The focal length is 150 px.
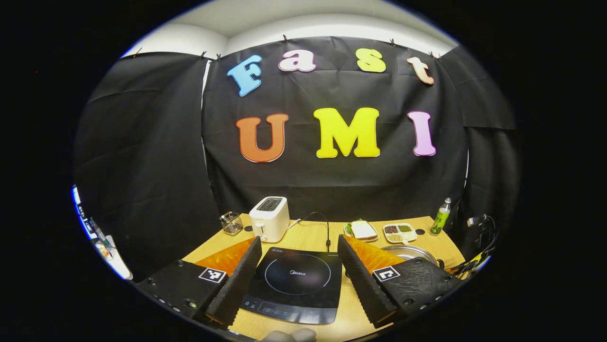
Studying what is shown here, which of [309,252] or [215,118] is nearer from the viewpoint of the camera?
[309,252]

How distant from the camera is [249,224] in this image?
0.69m

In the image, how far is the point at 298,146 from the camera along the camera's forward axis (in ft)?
2.58

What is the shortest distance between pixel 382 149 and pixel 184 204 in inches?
45.43

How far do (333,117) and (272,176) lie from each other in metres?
0.49

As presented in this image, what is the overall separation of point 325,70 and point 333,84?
0.394ft

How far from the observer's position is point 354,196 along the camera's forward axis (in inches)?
30.18

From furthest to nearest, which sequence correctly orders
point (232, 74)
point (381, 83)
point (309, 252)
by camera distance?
point (232, 74), point (381, 83), point (309, 252)

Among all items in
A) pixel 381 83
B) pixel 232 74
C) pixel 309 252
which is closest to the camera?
pixel 309 252

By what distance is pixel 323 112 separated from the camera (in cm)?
73.4

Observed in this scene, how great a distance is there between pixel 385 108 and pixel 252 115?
754mm

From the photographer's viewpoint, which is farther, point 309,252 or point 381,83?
point 381,83

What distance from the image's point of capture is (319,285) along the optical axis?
0.30 metres

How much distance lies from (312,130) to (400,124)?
0.49 metres

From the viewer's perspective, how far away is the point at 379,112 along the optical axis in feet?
2.22

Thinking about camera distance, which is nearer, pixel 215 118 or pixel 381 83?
pixel 381 83

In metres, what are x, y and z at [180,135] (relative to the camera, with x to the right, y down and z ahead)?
(-0.691, -0.248, 0.632)

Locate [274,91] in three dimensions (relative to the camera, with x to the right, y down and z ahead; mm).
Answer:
(-159, -533, 747)

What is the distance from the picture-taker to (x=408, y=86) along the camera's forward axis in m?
0.58

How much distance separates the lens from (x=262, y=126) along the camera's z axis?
78.7 centimetres

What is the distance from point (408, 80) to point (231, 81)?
113.2 centimetres

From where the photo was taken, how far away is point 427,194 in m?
0.66

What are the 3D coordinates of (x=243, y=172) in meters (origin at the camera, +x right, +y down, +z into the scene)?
(-0.333, -0.008, 0.827)
